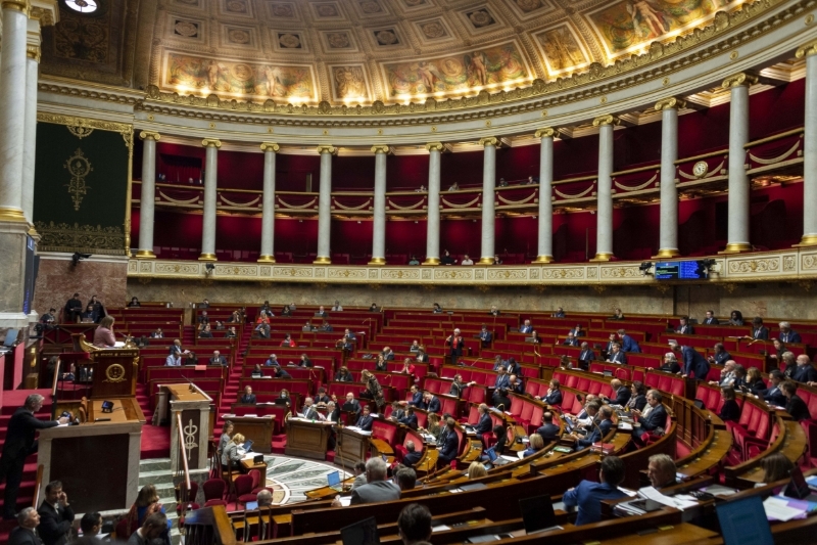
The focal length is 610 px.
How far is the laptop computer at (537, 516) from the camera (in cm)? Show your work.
Opposite edges: (533, 496), (541, 529)
Actual size ≈ 21.7 cm
Apparent size = sqrt((541 - 533)^2 + (529 - 496)^2) = 34 px
Distance = focal length * actual size / apparent size = 610 * 21.7 / 34 = 389.3 cm
